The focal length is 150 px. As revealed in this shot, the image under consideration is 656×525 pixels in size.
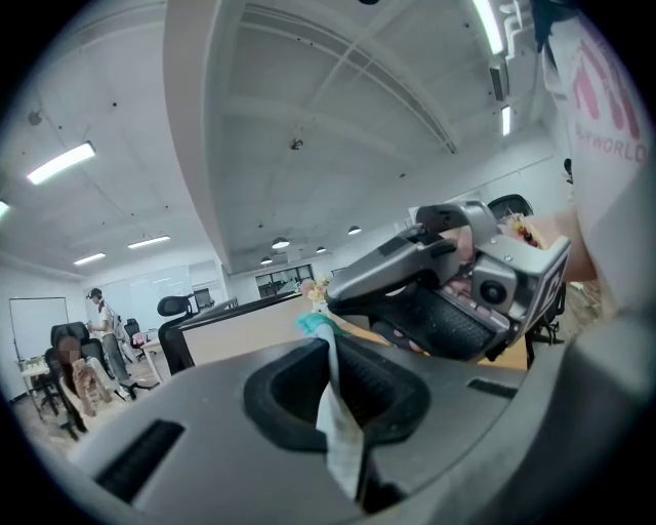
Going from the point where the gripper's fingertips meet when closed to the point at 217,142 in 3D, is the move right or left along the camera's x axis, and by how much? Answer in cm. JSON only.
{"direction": "left", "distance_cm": 185.4}

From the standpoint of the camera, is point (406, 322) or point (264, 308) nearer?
point (406, 322)

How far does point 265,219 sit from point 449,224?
217.38 inches

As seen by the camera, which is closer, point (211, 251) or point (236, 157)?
point (236, 157)

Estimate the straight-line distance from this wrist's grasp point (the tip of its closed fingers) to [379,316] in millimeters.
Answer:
39

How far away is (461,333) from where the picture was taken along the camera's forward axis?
3.60 inches

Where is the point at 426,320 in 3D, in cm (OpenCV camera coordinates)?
(8.5, 5.3, 11.6)

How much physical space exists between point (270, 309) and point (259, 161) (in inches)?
125.66

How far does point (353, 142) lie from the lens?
2.832 metres

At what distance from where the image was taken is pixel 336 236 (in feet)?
23.791

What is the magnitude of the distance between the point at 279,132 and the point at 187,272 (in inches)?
179.73

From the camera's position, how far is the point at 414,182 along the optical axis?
4.625 meters

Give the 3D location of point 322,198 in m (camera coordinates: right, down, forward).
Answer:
(-0.210, -1.974, 4.788)

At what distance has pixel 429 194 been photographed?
14.840 ft

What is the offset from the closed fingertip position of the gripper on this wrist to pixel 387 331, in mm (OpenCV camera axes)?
(53, 22, 36)

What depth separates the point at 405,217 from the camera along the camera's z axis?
17.501 feet

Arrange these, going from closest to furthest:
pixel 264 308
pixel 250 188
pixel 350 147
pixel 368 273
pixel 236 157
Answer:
pixel 368 273 < pixel 264 308 < pixel 236 157 < pixel 350 147 < pixel 250 188

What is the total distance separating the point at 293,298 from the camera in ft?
2.370

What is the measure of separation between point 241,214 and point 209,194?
10.689 feet

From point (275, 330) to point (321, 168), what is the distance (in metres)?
3.778

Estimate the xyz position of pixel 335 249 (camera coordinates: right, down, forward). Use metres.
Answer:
(0.340, -0.476, 7.622)

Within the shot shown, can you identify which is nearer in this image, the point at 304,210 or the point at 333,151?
the point at 333,151

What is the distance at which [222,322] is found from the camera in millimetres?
542

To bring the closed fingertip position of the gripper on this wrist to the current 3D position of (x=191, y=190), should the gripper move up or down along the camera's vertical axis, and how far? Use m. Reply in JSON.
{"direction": "up", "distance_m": 0.735}

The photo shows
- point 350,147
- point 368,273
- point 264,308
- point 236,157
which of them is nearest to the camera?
point 368,273

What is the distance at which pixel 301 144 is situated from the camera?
1856mm

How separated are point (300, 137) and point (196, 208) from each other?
2218 mm
